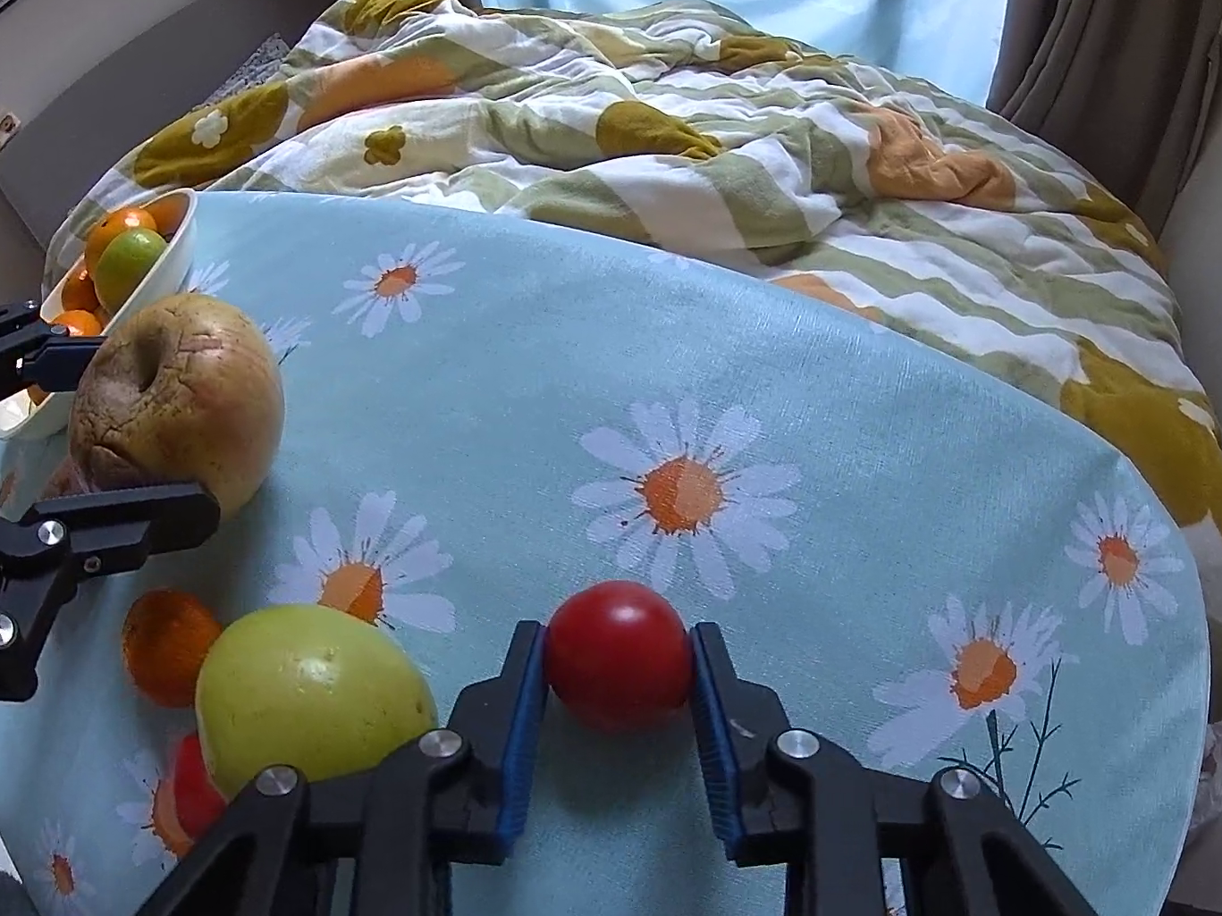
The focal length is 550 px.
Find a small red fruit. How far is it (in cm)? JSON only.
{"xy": [619, 652], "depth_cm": 10.6}
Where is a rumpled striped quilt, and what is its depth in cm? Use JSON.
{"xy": [657, 116], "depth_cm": 49.3}
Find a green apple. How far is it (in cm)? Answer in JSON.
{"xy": [313, 701], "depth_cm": 8.3}
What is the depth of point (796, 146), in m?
0.45
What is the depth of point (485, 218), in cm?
21.6
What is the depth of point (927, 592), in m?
0.13
